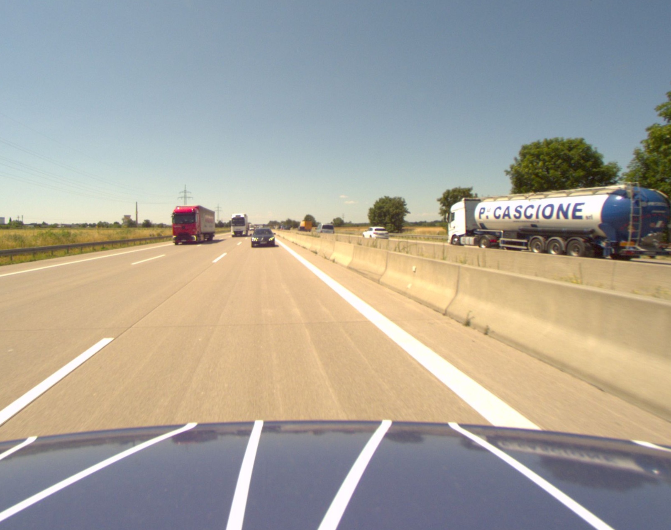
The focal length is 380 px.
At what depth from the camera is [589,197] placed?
21370 mm

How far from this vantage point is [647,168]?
29734 millimetres

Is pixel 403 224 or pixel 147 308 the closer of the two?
pixel 147 308

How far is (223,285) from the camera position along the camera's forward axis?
10328 millimetres

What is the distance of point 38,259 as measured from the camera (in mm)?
18924

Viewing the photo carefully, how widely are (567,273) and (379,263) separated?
410cm

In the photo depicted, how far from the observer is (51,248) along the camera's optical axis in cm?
2068

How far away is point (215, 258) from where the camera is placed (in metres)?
19.6

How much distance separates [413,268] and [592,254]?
53.5 feet

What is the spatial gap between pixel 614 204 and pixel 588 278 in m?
15.2

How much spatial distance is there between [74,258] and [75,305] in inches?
628

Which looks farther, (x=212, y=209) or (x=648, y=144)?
(x=212, y=209)

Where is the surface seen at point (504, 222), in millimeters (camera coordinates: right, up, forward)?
(10457, 2889, 27375)

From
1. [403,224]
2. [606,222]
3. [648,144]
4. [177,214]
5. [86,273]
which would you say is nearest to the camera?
[86,273]

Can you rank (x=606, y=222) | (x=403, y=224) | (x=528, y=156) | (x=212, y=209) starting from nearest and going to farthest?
(x=606, y=222) < (x=528, y=156) < (x=212, y=209) < (x=403, y=224)

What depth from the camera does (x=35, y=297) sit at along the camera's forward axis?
8.53 m

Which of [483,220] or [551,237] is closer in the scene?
[551,237]

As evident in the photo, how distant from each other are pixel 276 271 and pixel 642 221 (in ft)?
50.8

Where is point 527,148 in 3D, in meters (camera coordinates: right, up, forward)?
(16.66, 10.80, 37.89)

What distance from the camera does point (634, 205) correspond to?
18.9m

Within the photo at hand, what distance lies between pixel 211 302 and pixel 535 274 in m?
6.62

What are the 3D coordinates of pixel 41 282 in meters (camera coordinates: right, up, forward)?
(-9.75, -0.65, 10.87)

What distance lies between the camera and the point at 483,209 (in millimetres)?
29607
